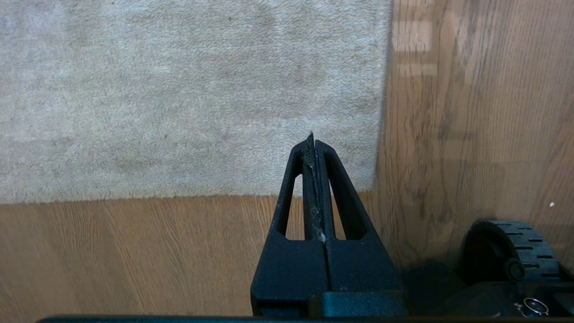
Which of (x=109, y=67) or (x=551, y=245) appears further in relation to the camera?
(x=551, y=245)

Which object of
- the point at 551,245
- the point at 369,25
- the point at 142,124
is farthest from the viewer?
the point at 551,245

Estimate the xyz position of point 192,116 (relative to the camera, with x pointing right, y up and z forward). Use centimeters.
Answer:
(-15.0, 7.7, 45.6)

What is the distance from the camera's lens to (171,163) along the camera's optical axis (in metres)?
0.487

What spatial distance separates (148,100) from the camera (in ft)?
1.471

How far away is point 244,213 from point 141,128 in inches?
8.80

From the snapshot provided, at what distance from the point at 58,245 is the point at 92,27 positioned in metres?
0.435

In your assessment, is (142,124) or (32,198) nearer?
(142,124)

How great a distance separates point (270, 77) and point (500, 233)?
427 millimetres

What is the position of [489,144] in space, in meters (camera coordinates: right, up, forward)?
(0.330, 0.035, 0.470)

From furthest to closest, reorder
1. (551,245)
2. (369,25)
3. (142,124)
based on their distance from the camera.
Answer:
1. (551,245)
2. (142,124)
3. (369,25)

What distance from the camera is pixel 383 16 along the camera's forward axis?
397mm

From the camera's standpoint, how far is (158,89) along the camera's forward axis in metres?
0.441

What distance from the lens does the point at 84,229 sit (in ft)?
1.834

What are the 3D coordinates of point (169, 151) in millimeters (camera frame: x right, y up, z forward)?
(-196, 24, 479)

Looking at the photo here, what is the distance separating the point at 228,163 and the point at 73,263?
41.7 centimetres

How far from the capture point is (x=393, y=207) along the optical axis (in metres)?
0.520

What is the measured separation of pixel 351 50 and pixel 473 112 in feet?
0.715

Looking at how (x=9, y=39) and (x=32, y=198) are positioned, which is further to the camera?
(x=32, y=198)

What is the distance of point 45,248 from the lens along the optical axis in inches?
22.99

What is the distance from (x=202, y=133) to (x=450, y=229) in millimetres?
474

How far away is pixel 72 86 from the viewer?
44.7 centimetres

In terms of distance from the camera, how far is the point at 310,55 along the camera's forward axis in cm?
41.7
